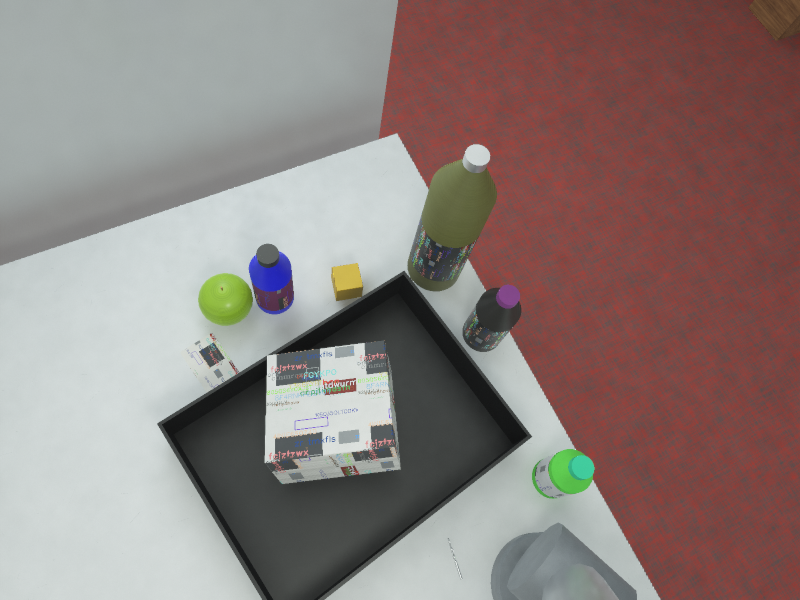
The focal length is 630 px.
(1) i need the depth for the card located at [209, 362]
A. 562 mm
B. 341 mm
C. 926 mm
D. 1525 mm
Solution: C. 926 mm
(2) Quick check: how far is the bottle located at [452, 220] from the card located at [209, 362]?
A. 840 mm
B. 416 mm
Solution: B. 416 mm
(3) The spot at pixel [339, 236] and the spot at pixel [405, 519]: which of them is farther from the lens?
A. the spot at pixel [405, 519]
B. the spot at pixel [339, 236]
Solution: B. the spot at pixel [339, 236]
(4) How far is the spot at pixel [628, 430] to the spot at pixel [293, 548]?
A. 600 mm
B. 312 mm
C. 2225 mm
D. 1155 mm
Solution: D. 1155 mm
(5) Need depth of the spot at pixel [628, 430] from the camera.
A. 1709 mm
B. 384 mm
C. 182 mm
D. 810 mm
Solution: A. 1709 mm
